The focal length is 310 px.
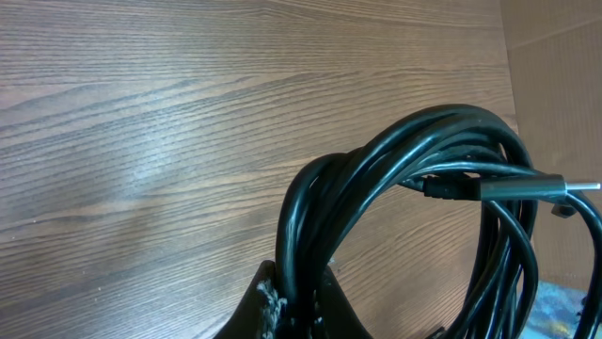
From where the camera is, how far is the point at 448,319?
0.589m

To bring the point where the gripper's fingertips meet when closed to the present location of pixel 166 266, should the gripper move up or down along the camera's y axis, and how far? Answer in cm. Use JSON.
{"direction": "down", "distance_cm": 7.3}

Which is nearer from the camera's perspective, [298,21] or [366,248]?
[298,21]

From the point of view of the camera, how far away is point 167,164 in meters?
0.345

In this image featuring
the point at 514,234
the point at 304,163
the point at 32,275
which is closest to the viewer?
the point at 514,234

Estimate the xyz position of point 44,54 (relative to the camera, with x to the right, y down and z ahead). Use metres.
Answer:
(-0.249, -0.112, 0.293)

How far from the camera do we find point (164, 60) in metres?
0.347

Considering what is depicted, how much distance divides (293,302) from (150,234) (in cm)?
30.2

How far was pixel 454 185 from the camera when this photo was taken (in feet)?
0.367

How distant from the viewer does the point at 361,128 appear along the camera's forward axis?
1.622 ft

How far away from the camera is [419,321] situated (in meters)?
0.548

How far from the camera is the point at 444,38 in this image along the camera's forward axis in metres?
0.620

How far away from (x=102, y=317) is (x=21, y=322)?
0.063 metres

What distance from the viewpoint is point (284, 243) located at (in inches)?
3.32

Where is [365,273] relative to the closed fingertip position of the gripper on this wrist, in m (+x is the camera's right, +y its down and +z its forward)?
(0.102, 0.131, 0.392)

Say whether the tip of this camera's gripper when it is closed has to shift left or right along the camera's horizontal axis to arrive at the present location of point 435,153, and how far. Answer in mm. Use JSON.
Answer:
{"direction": "right", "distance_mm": 44}

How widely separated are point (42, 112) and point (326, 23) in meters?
0.378

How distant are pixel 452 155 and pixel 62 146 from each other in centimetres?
34.6

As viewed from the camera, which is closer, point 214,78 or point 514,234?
point 514,234

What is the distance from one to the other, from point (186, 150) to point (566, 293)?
0.948 metres

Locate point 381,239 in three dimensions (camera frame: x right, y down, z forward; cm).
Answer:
(13.1, 11.5, 50.7)

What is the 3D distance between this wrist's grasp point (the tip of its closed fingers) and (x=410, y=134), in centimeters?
5.7

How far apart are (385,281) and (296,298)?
0.473 m

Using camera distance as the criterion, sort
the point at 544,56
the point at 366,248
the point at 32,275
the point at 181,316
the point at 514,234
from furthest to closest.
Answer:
the point at 544,56 > the point at 366,248 > the point at 181,316 > the point at 32,275 > the point at 514,234

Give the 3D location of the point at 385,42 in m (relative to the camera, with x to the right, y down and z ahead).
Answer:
(0.145, -0.222, 0.531)

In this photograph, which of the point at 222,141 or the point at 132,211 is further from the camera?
the point at 222,141

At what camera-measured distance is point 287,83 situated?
428mm
